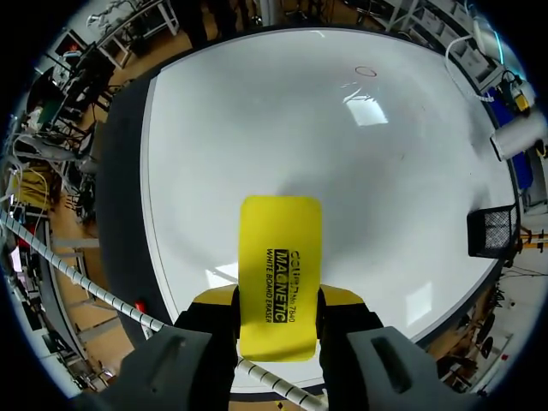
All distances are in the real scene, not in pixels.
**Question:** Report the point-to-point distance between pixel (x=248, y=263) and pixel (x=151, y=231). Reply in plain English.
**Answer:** Looks like 176 mm.

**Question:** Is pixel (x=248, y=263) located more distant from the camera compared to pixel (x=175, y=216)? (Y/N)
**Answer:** N

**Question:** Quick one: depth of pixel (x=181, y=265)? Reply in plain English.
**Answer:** The camera is 183 mm from pixel (x=181, y=265).

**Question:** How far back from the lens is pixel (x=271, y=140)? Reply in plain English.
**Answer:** Approximately 193 mm.

